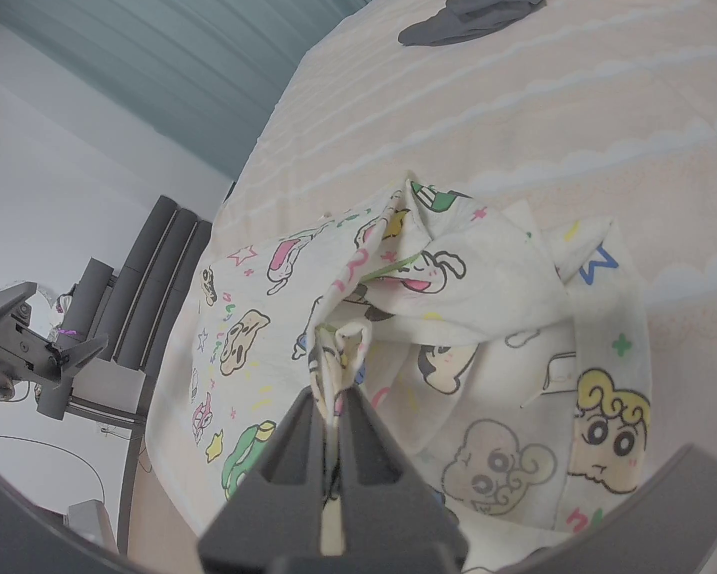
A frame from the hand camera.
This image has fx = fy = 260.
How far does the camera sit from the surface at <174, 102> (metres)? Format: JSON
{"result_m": 1.216}
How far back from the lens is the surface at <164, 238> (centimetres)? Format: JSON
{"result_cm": 149.9}
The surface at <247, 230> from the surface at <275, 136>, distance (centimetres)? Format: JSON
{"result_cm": 28.7}
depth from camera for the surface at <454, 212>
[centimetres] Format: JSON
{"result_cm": 11.3}
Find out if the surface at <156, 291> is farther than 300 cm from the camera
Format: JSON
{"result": false}
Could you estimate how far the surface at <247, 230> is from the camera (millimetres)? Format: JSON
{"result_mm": 357}
